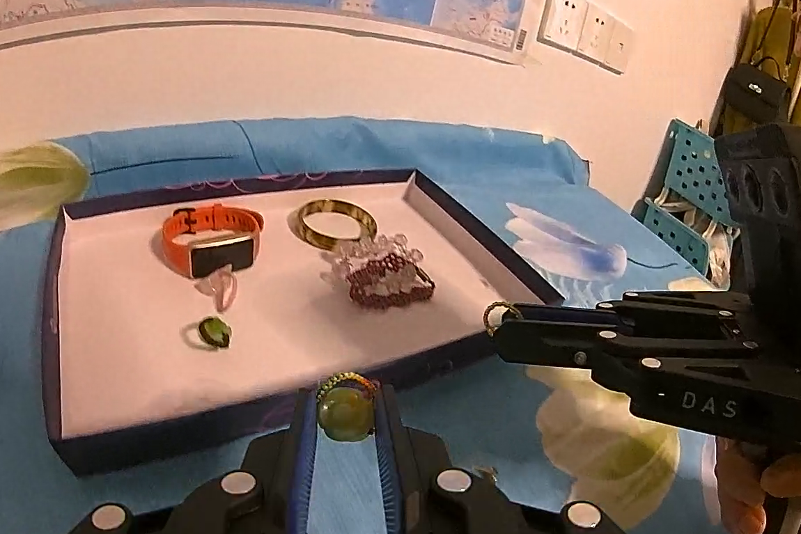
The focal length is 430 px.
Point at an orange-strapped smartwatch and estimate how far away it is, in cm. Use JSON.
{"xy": [193, 259], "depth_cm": 24.4}
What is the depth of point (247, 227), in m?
0.29
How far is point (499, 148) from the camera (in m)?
0.51
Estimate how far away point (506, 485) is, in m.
0.18
